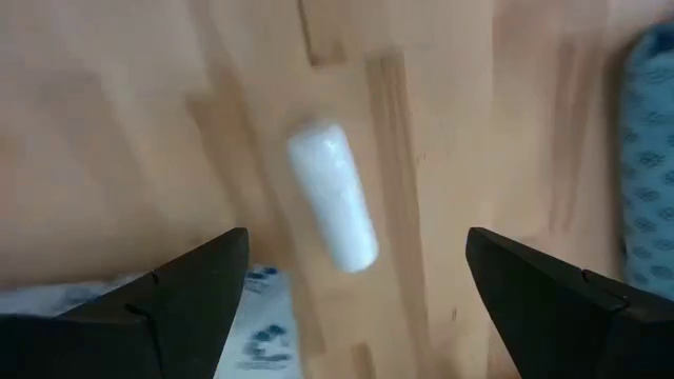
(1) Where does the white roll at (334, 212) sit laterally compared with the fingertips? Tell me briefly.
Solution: 1.1 centimeters to the left, roughly.
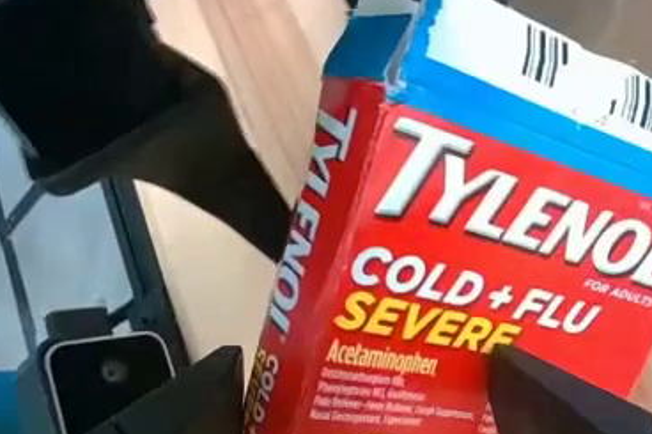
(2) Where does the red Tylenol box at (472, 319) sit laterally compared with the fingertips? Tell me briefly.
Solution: 1.3 centimeters to the right, roughly.
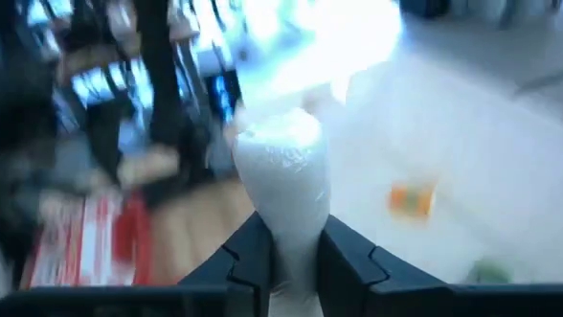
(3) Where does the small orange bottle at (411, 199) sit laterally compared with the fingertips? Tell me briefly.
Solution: 21.8 centimeters to the right, roughly.
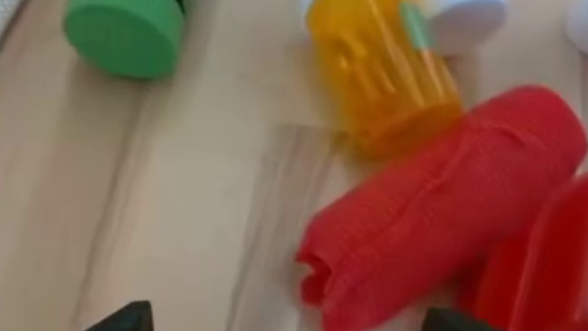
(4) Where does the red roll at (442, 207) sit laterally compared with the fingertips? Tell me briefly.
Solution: 5.6 centimeters to the right, roughly.
